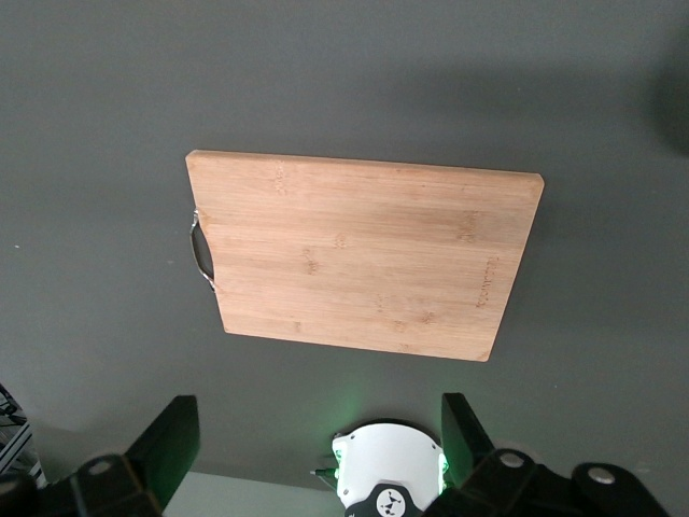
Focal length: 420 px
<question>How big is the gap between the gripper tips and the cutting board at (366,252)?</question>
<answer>278 mm.</answer>
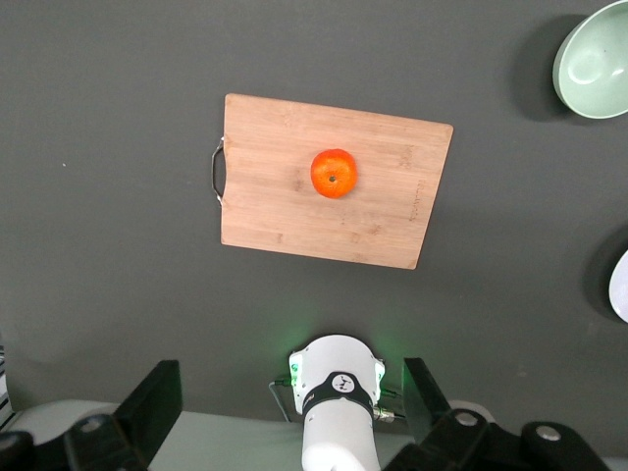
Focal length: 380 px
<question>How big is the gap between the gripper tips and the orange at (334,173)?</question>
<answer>391 mm.</answer>
